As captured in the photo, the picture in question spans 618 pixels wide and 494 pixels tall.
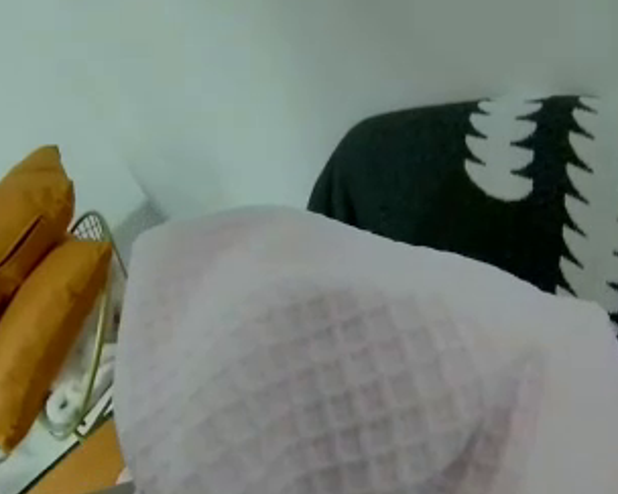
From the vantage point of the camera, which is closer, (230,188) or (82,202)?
(230,188)

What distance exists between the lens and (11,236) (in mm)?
352

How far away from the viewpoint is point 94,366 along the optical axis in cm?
37.8

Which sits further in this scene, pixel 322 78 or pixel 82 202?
pixel 82 202

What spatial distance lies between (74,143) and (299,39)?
89.3cm

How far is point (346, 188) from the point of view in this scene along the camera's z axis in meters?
0.311

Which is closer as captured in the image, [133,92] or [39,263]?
[39,263]

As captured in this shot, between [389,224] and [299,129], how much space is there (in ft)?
0.650

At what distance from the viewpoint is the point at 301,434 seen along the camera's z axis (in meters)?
0.056

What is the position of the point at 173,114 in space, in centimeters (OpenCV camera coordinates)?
(-25.9, -28.3, 58.6)

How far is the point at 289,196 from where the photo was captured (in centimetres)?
51.8

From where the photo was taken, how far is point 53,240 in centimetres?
42.2

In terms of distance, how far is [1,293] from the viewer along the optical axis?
0.373 m

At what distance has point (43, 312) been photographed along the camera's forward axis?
34.8cm

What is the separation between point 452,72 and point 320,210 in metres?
0.181

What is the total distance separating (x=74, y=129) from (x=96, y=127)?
0.242ft

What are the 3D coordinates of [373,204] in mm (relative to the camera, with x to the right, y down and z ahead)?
(57, -38, 287)

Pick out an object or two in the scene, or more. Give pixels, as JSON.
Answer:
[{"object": "cloth", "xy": [360, 413]}]
